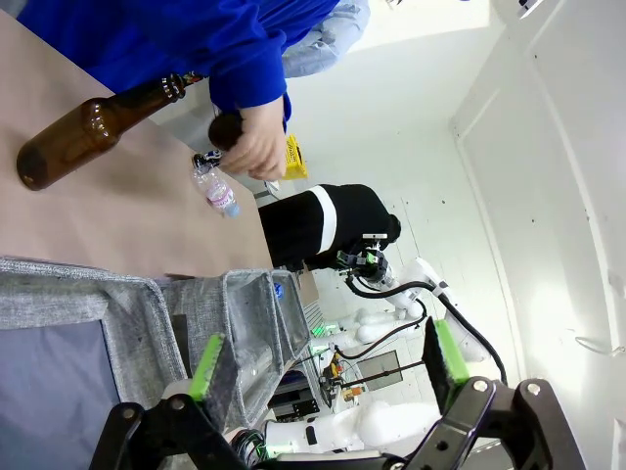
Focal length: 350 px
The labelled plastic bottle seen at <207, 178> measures 5.6 centimetres across.
